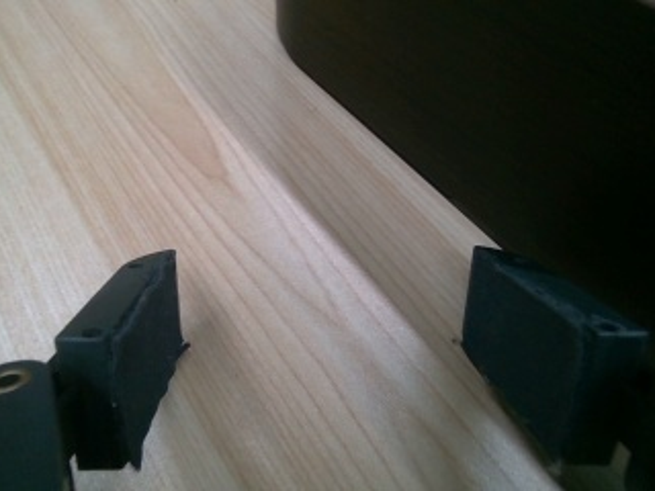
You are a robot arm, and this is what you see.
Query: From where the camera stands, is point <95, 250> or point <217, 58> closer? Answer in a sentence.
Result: Looking at point <95, 250> and point <217, 58>, the camera sits closer to point <95, 250>.
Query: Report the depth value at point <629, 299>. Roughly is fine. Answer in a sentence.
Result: The distance between the lens and point <629, 299> is 0.10 meters.
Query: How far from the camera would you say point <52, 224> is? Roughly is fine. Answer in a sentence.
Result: Point <52, 224> sits 0.12 meters from the camera.
